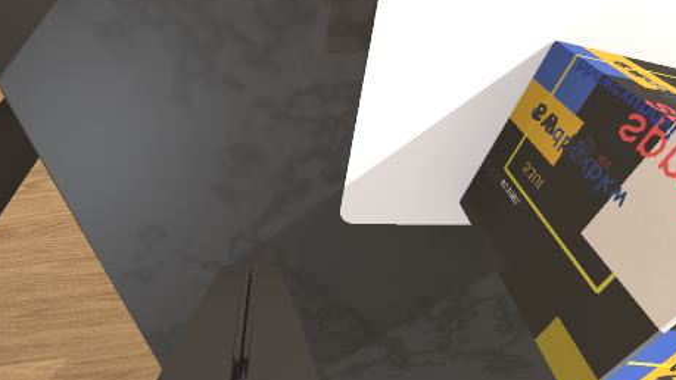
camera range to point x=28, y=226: 48.2in.
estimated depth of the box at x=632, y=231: 5.0in.
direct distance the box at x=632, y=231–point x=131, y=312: 8.7in.
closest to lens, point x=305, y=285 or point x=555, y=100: Point x=555, y=100.
